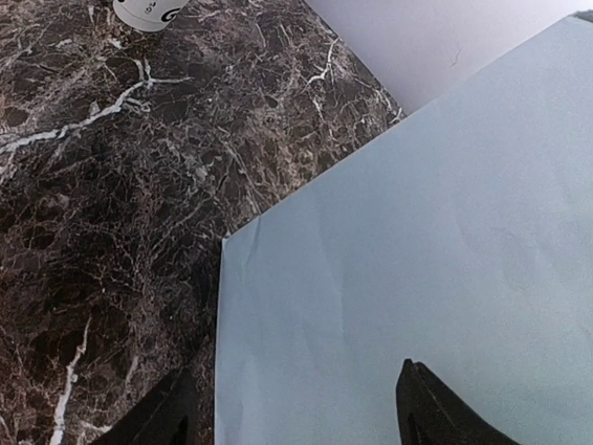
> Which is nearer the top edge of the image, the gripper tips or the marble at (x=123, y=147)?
The marble at (x=123, y=147) is closer to the top edge than the gripper tips.
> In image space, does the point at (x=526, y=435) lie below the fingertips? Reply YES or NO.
YES.
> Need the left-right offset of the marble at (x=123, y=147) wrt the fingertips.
Should be 12 centimetres left.
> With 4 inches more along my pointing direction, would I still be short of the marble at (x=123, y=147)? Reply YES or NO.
YES
